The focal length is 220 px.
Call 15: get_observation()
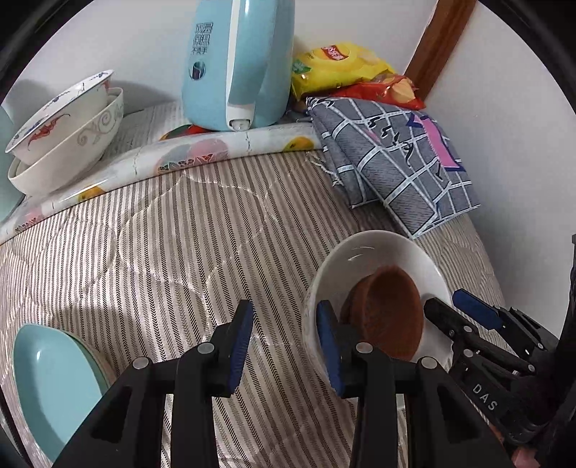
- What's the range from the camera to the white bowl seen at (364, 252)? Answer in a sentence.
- The white bowl seen at (364, 252) has a depth from the camera of 5.8 inches.
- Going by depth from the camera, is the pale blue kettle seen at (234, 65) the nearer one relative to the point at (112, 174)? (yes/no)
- yes
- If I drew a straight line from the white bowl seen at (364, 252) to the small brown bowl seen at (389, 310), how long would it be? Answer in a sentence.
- The distance from the white bowl seen at (364, 252) to the small brown bowl seen at (389, 310) is 1.7 inches.
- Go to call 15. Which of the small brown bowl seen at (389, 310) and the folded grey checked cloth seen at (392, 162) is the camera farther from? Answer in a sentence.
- Comparing the small brown bowl seen at (389, 310) with the folded grey checked cloth seen at (392, 162), the object at greater depth is the folded grey checked cloth.
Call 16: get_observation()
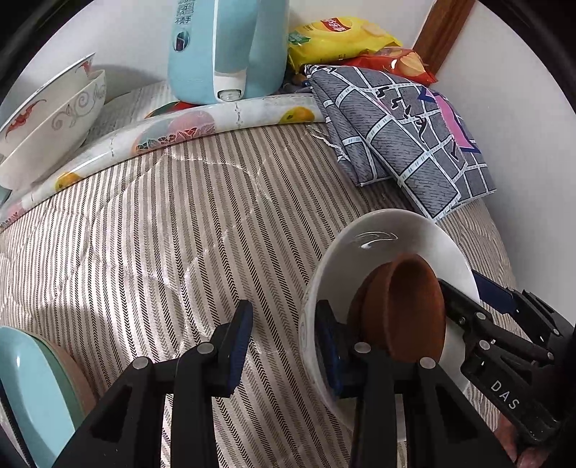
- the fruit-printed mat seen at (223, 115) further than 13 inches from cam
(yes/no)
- no
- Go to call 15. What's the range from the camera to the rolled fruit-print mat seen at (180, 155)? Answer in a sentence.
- The distance between the lens and the rolled fruit-print mat seen at (180, 155) is 7.5 inches.
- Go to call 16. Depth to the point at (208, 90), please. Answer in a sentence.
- The point at (208, 90) has a depth from the camera of 6.8 inches.
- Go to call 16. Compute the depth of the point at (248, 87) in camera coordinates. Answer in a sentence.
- The estimated depth of the point at (248, 87) from the camera is 7.1 inches.
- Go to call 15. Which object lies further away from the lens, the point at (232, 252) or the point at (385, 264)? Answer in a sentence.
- Of the two, the point at (232, 252) and the point at (385, 264), the farther is the point at (232, 252).
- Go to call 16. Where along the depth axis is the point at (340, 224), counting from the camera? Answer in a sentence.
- From the lens, the point at (340, 224) is about 6.7 inches away.
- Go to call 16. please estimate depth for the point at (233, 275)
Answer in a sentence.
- From the lens, the point at (233, 275) is about 5.6 inches away.
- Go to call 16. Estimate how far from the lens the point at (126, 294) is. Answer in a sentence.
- The distance between the camera and the point at (126, 294) comes out to 4.8 inches.
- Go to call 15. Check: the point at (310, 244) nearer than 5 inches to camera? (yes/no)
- no
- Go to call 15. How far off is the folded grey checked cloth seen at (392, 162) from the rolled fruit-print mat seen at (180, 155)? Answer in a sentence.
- Between the rolled fruit-print mat seen at (180, 155) and the folded grey checked cloth seen at (392, 162), the distance is 8.3 inches.
